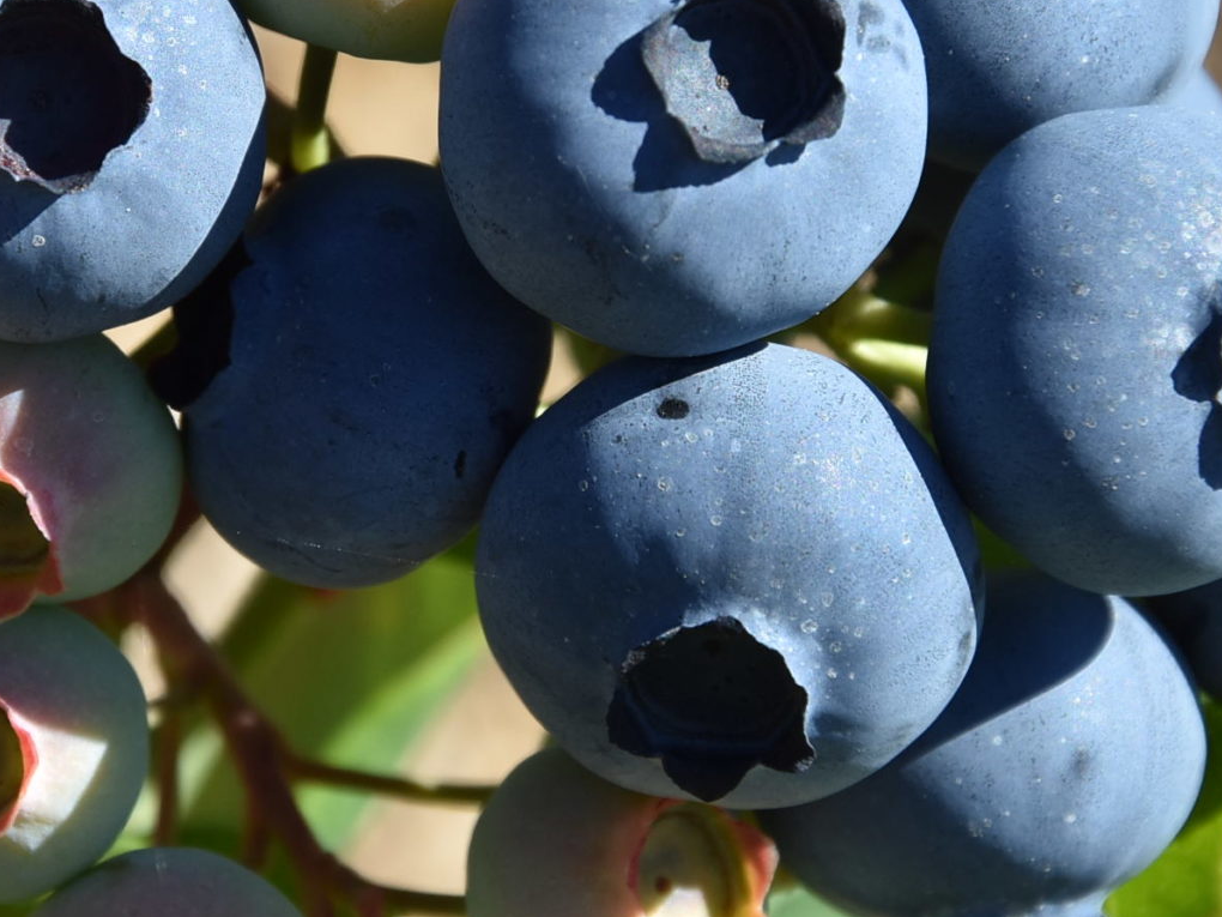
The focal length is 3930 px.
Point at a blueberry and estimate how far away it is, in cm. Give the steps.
Position in the image: (730, 577)
Edge pixels: (484, 528), (975, 626)
Span in the image = sqrt((975 - 484)^2 + (626 - 528)^2) = 501 px
Real span: about 1.5 cm
Distance from the camera = focal length * real span / span in the image = 3930 * 1.5 / 501 = 11.8 cm
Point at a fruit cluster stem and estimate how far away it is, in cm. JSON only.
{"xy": [279, 830], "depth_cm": 13.3}
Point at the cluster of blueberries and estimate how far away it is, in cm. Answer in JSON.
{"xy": [411, 313], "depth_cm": 11.9}
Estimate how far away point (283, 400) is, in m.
0.119
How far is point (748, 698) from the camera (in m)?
0.118
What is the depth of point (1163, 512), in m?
0.116
